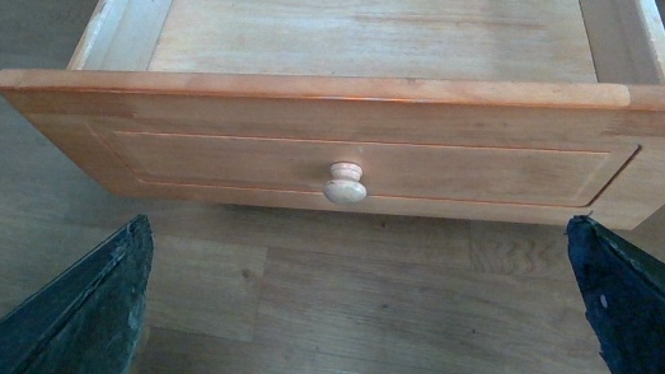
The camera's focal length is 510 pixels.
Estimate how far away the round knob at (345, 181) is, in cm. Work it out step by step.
Real size: about 2.2 cm
Edges: (345, 163), (345, 202)
Size in pixels = 202 - 163 = 39 px
Depth = focal length * real size / size in pixels = 510 * 2.2 / 39 = 28.8 cm
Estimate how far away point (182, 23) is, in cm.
42.4
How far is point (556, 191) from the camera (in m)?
0.291
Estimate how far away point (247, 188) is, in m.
0.341
